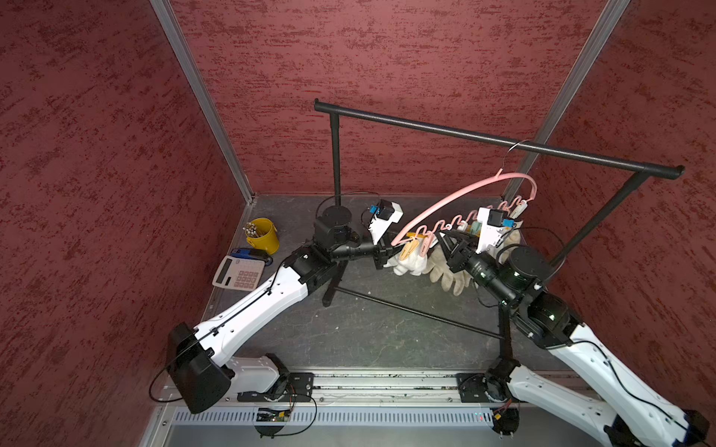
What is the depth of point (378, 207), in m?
0.52
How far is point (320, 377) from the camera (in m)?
0.78
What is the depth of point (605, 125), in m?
0.76
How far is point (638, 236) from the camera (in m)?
0.67
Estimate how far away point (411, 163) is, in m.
1.12
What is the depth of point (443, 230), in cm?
58.6
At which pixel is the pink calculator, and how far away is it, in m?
(243, 270), 0.963 m
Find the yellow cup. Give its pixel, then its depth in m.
(262, 234), 0.946 m
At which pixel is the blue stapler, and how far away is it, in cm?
(259, 255), 97.5 cm
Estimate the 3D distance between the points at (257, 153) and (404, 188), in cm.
64.0
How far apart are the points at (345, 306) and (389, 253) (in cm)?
43.7
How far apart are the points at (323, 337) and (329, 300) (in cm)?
11.4
